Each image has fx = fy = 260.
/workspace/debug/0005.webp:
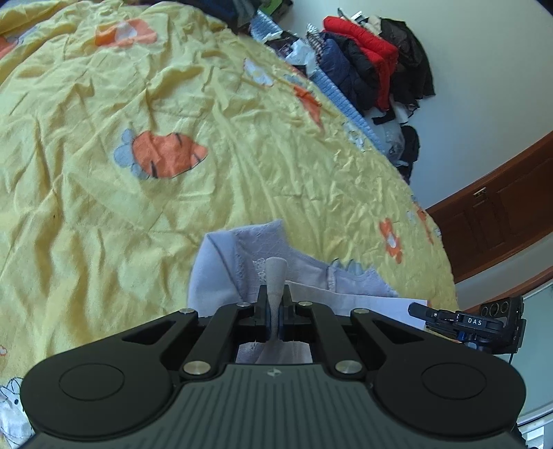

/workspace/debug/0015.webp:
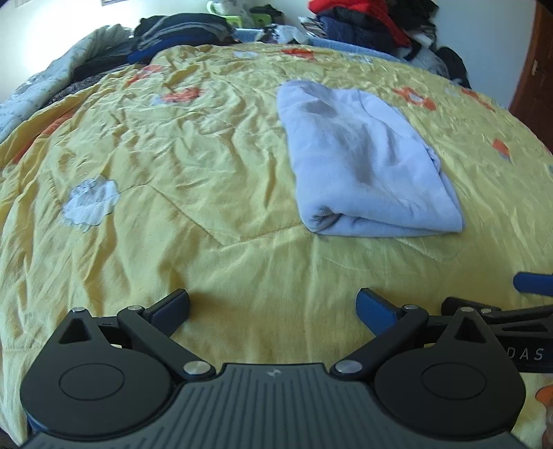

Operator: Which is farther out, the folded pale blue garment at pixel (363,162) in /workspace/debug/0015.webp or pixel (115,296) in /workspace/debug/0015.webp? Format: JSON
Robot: {"estimate": "folded pale blue garment at pixel (363,162) in /workspace/debug/0015.webp"}
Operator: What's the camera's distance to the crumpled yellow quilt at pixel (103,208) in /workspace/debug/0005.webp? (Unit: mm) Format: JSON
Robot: {"estimate_mm": 144}
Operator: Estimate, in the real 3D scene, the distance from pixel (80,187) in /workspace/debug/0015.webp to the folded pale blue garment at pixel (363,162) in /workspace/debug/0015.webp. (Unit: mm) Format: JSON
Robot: {"estimate_mm": 262}
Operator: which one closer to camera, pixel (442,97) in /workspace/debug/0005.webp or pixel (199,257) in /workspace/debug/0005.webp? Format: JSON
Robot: {"estimate": "pixel (199,257) in /workspace/debug/0005.webp"}
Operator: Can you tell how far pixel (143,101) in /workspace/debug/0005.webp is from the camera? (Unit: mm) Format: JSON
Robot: {"estimate_mm": 193}
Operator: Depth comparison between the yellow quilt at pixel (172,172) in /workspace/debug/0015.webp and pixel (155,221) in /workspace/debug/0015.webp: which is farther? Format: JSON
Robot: {"estimate": "yellow quilt at pixel (172,172) in /workspace/debug/0015.webp"}
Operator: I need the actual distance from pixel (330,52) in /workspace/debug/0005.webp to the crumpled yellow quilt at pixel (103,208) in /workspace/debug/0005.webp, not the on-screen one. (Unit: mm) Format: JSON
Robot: {"estimate_mm": 1519}
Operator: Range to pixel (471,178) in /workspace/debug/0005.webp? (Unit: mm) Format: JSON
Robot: {"estimate_mm": 1740}
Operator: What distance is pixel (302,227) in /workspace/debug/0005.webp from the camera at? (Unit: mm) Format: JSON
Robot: {"estimate_mm": 284}
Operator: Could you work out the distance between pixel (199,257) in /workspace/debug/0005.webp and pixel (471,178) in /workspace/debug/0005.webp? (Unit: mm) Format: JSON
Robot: {"estimate_mm": 2423}
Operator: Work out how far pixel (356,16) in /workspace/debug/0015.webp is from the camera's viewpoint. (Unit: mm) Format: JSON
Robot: {"estimate_mm": 1084}
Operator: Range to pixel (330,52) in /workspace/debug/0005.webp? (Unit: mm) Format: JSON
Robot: {"estimate_mm": 1201}
